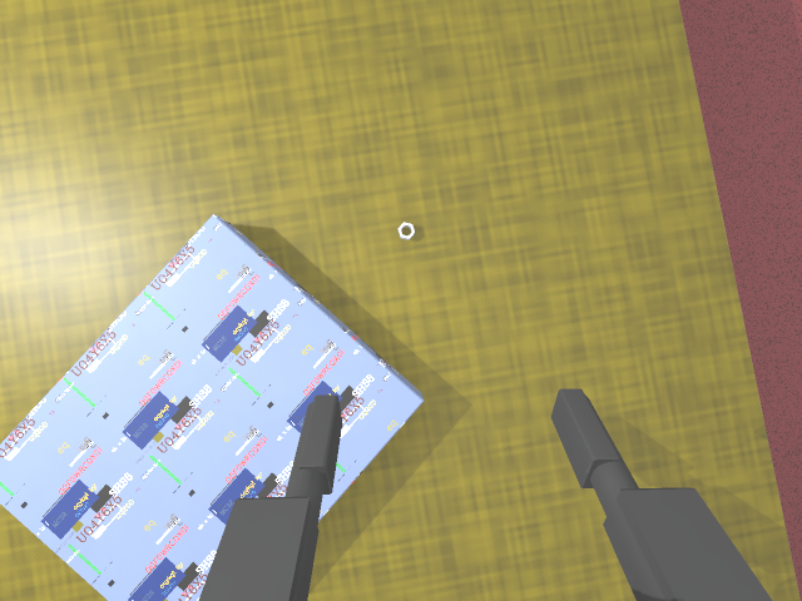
**How far is the nut @ (407, 226) laterally from where the fingertips are? Use inches. Number only. Count right as positive.**
-0.4

**How far are the gripper fingertips from pixel (449, 148)? Use inches. Number only.**
6.9

**Before grasping the box @ (192, 418), does the gripper need to go left?**
Yes.

**how much further forward from the fingertips to pixel (704, 326)
Use inches. Number only.**
3.9

**Does aligning the hand with pixel (704, 326) involve moving right?**
Yes.

